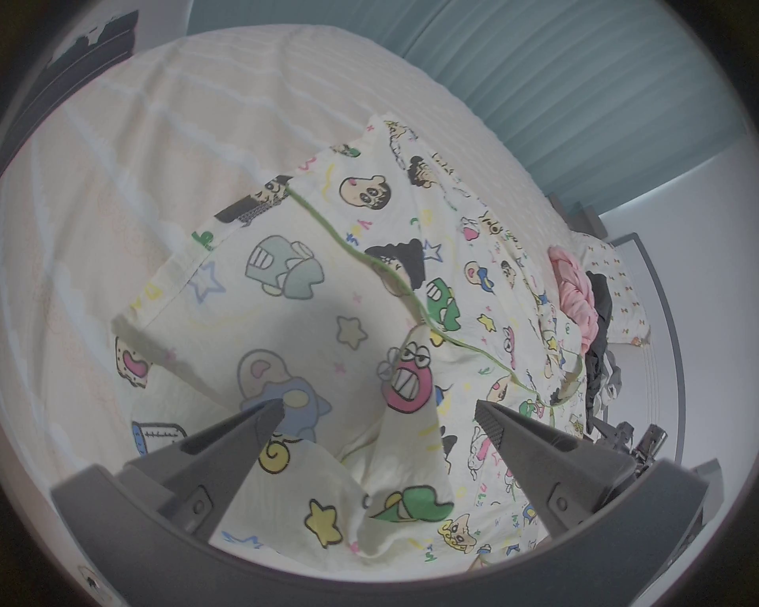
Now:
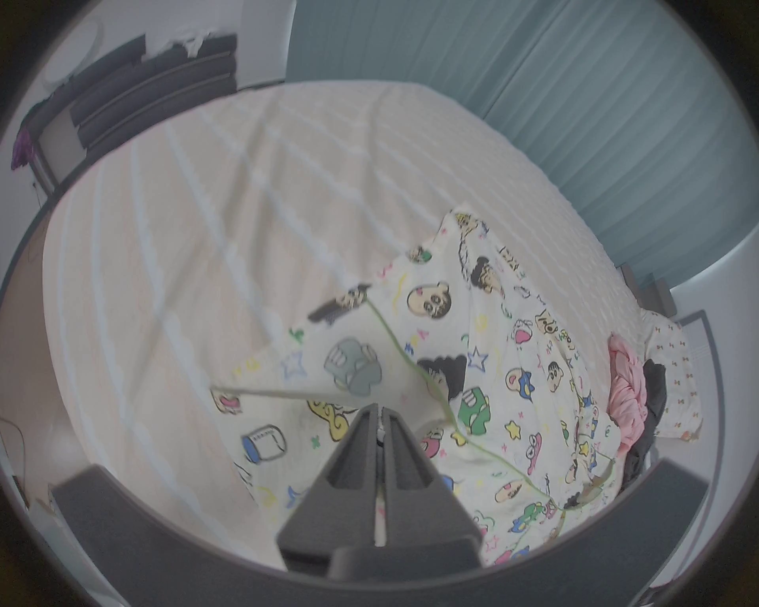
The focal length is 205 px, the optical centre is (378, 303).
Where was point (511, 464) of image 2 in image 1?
[494, 358]
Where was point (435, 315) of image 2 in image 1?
[375, 205]
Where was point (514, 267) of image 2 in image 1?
[449, 171]
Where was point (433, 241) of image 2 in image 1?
[359, 140]
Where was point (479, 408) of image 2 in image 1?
[446, 302]
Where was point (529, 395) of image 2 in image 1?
[491, 288]
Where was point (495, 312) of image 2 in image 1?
[439, 204]
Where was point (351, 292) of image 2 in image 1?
[269, 185]
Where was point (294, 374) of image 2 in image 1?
[207, 291]
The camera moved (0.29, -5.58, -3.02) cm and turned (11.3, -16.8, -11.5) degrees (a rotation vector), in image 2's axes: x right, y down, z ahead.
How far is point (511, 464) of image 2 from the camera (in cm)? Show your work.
In image 1: (494, 358)
Lens distortion: too large to triangulate
Depth by eye ~ 15.0 cm
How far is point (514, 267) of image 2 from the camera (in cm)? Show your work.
In image 1: (449, 171)
Lens distortion: too large to triangulate
Depth by eye ~ 27.2 cm
